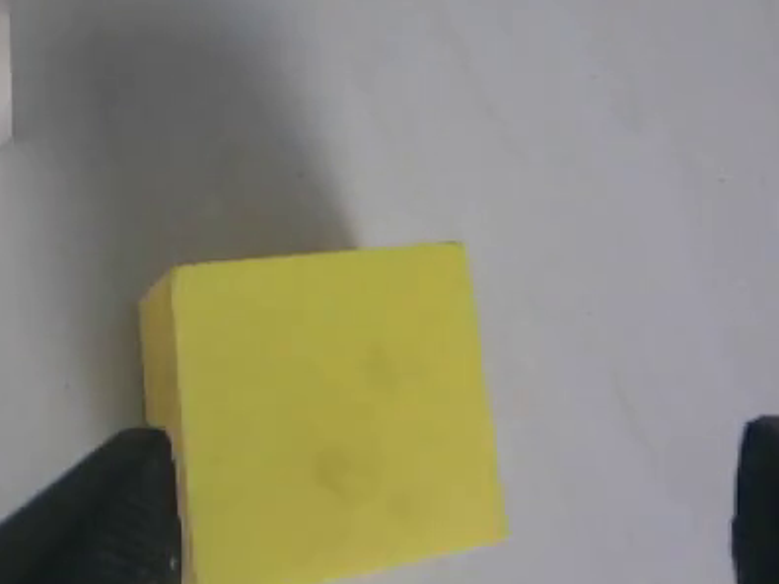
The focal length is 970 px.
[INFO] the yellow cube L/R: Left.
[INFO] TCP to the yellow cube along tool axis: 6.0 cm.
